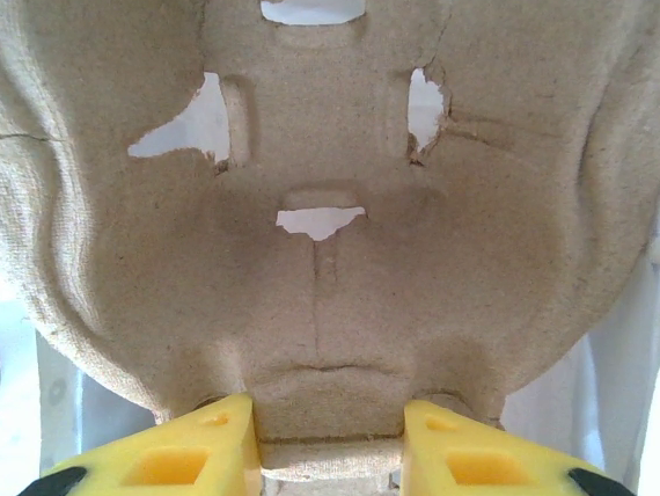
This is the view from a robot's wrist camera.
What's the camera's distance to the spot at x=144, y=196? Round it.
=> about 3 in
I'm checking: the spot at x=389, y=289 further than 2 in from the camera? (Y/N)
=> Y
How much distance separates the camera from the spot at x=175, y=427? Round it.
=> about 3 in
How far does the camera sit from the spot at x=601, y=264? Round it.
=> about 3 in
